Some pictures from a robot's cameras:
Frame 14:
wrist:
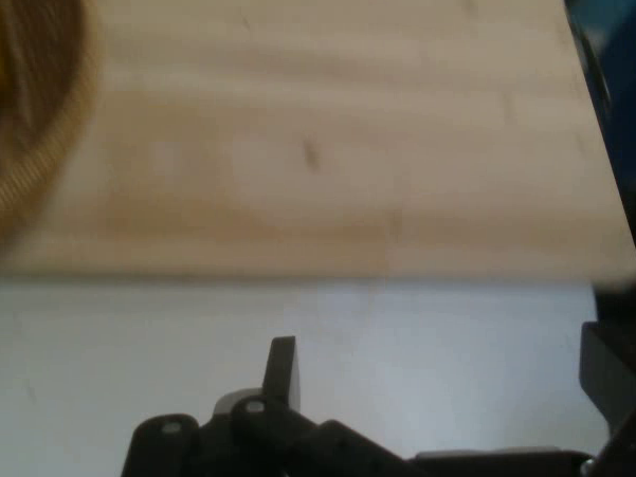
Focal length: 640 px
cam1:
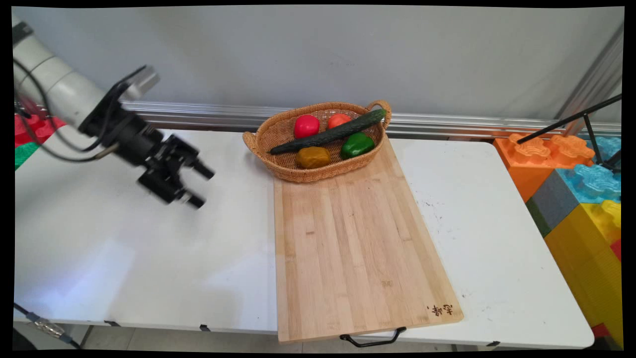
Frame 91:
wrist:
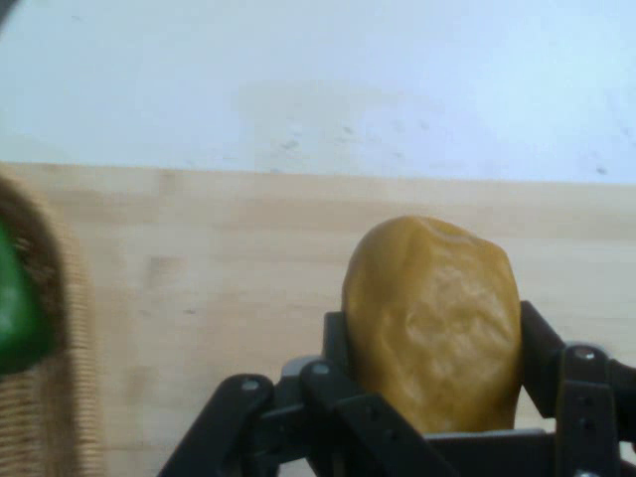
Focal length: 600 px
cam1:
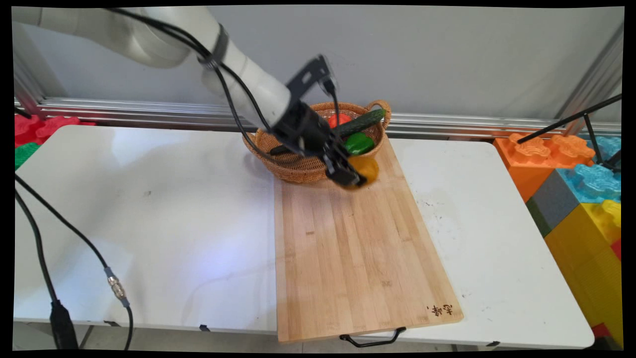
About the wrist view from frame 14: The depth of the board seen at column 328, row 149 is 43 cm.
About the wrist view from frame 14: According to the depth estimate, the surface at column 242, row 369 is 36 cm from the camera.
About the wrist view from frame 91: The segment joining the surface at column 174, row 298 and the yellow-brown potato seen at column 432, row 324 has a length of 26 cm.
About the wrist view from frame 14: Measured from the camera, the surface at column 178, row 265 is 37 cm away.
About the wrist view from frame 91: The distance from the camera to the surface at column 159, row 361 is 36 cm.
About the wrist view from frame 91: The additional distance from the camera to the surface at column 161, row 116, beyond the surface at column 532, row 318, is 30 cm.
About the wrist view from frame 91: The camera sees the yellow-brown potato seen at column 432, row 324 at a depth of 15 cm.
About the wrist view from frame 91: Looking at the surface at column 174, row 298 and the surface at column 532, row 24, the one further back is the surface at column 532, row 24.
